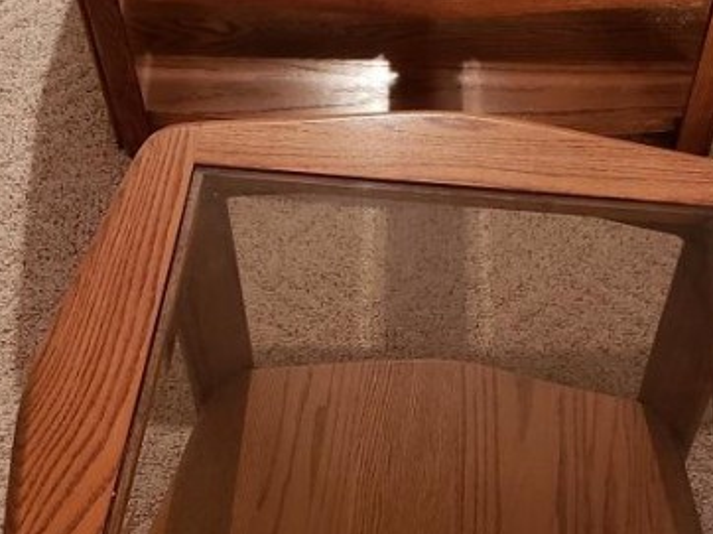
> Camera-to-oak coffee table seen at (432,523) range?
A. 1.40 m
B. 2.77 m
A. 1.40 m
> Give me the range from the camera to the square glass insert seen at (438,464).
A. 0.86 m
B. 1.44 m
B. 1.44 m
> Let me know the depth of the lower wooden shelf seen at (420,64).
A. 3.70 m
B. 1.97 m
C. 6.95 m
B. 1.97 m
> Say how far the oak coffee table seen at (432,523) is from the lower wooden shelf seen at (420,64).
A. 1.24 m
B. 0.71 m
C. 2.19 m
D. 3.85 m
B. 0.71 m
> Not the pixel distance, the real one: how far is the point at (56,410) from the point at (361,38)?
A. 0.79 m
B. 1.18 m
A. 0.79 m
> Depth to the point at (56,410), please.
A. 3.08 m
B. 1.30 m
C. 0.84 m
D. 2.00 m
B. 1.30 m
> How much distance separates the camera from the point at (361,38)?
A. 1.98 m
B. 4.04 m
A. 1.98 m
